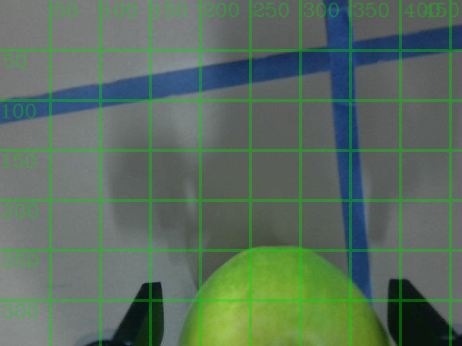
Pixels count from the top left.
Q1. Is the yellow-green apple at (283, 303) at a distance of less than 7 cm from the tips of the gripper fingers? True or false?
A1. true

